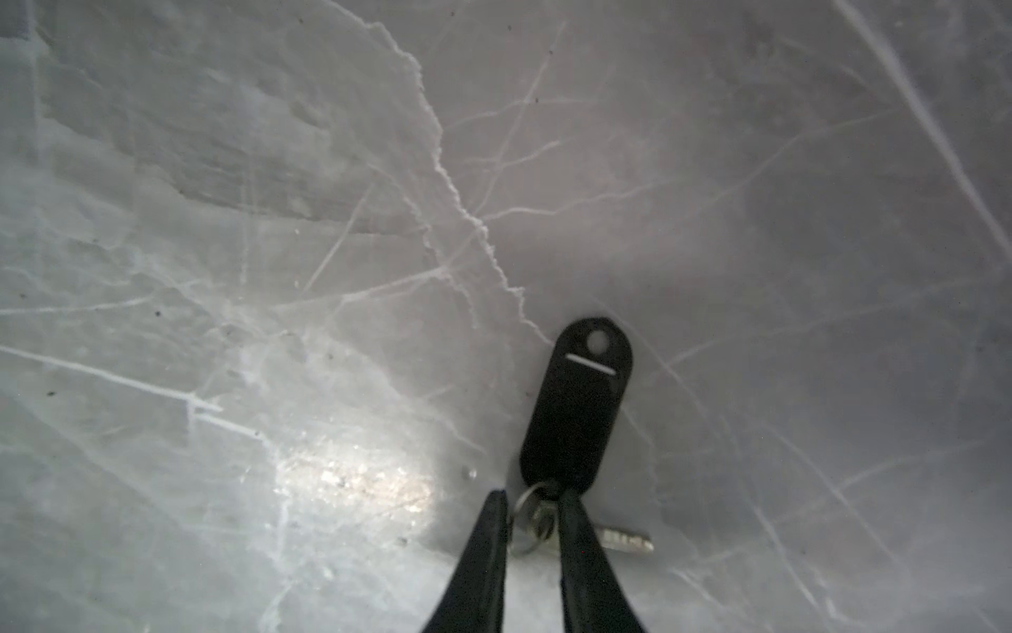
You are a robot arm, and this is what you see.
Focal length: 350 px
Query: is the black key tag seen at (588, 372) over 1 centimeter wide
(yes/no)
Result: Yes.
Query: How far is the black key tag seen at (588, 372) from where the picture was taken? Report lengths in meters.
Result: About 0.098 meters.
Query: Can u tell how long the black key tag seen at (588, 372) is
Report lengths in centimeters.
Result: About 4.5 centimeters.
